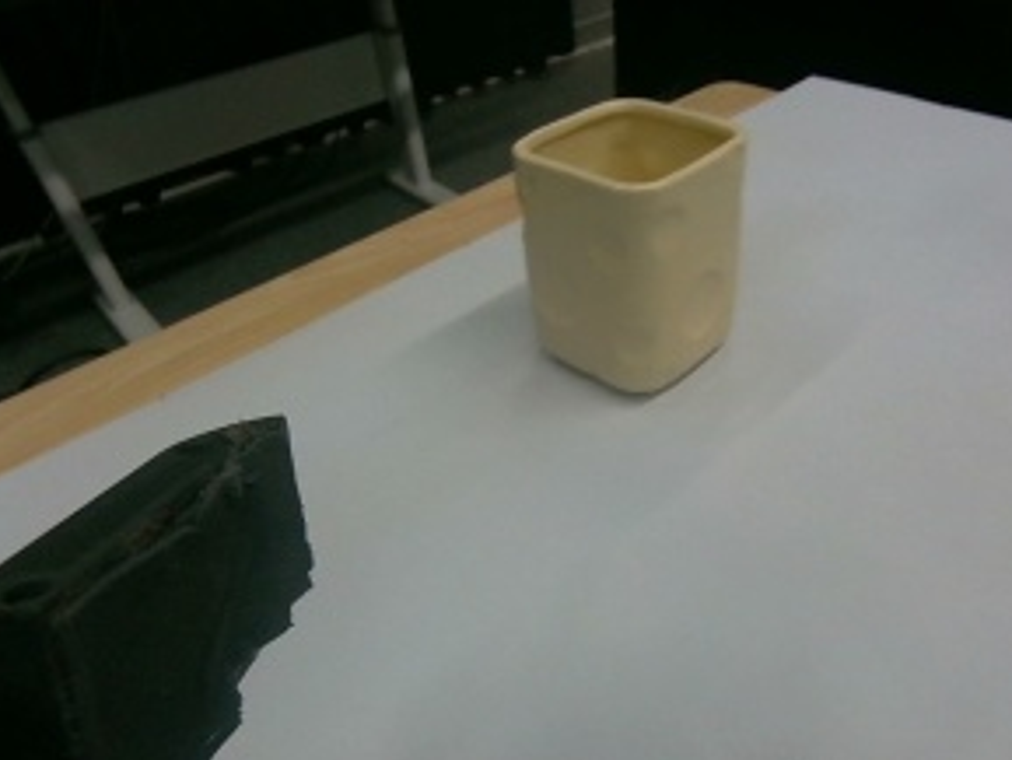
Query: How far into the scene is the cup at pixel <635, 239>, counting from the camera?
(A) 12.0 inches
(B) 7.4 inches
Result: (A)
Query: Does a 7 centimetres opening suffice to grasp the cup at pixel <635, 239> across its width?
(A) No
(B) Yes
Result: (A)
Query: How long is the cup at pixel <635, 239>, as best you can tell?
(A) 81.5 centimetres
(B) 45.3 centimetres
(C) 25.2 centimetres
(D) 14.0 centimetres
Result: (D)
